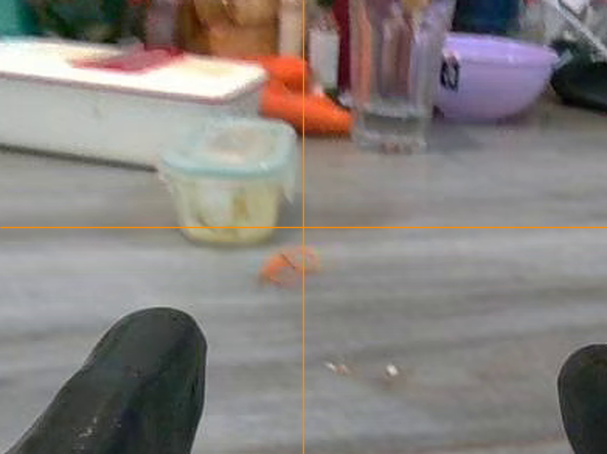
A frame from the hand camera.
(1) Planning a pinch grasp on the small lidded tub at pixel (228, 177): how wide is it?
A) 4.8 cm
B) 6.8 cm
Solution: B) 6.8 cm
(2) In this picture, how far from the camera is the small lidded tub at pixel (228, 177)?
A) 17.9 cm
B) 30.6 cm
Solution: B) 30.6 cm
